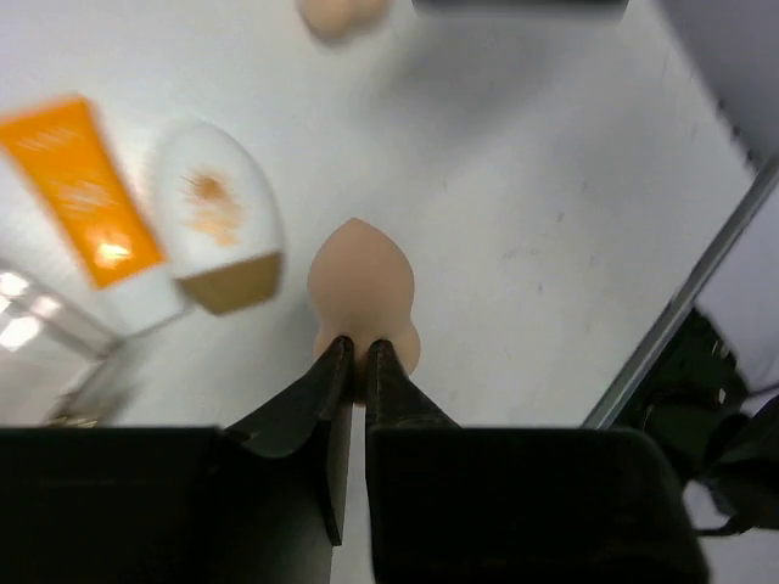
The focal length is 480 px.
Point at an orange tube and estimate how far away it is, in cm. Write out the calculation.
Position in the image: (52, 140)
Endpoints: (39, 110), (121, 280)
Span in pixels = √((121 − 39)² + (280 − 110)²) = 189 px
Real span ≈ 8.9 cm
Depth = focal length × real span / span in pixels = 480 × 8.9 / 189 = 22.6 cm
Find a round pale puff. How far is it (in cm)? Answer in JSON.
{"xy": [329, 18], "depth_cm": 25.5}
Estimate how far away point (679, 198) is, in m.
0.394
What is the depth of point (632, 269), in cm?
37.9
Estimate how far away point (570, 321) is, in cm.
36.0
